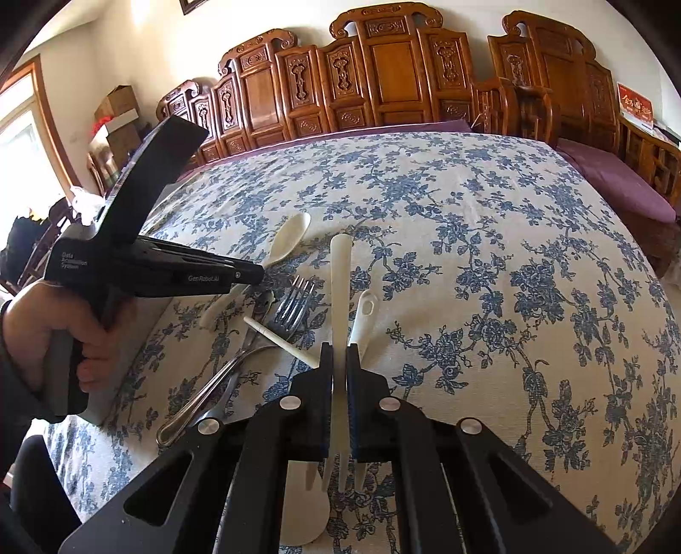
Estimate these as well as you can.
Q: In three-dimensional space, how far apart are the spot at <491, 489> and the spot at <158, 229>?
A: about 610 mm
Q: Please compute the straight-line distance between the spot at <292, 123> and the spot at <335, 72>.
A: about 351 mm
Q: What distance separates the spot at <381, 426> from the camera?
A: about 73 mm
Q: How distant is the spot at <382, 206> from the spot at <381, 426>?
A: about 252 mm
